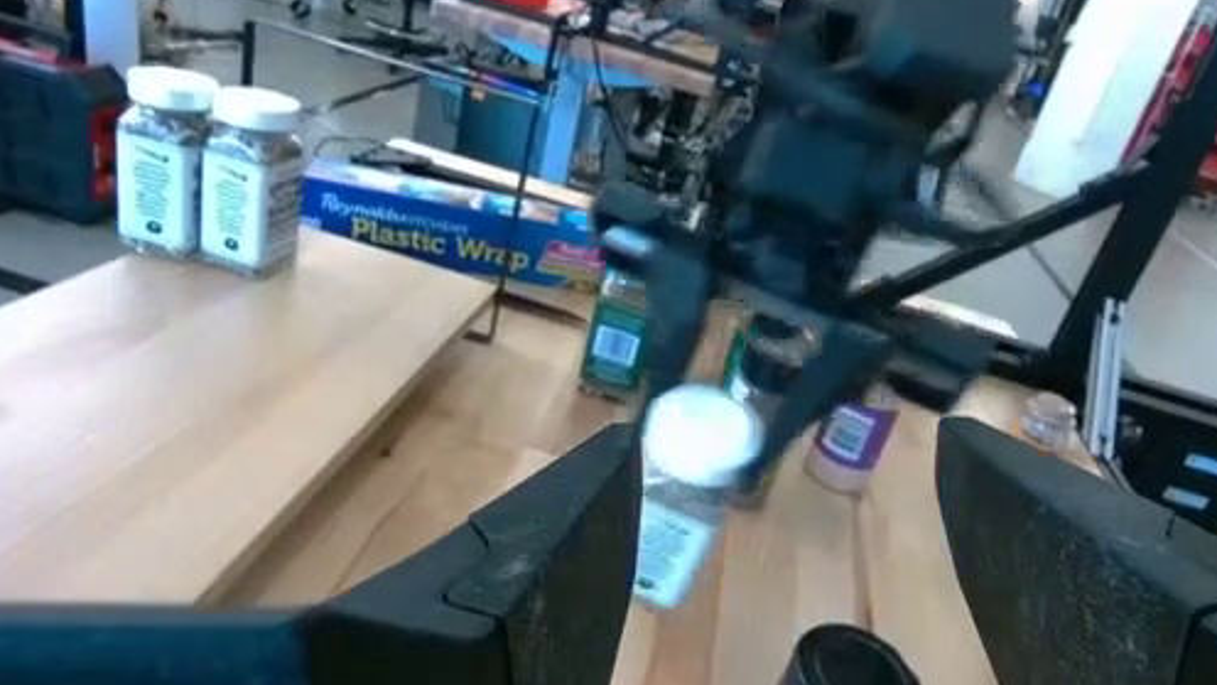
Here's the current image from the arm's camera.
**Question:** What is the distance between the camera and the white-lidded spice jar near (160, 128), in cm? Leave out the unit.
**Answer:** 44.5

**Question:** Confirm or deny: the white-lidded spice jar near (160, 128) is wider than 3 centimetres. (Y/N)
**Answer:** Y

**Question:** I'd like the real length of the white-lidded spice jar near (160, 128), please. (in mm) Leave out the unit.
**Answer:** 107

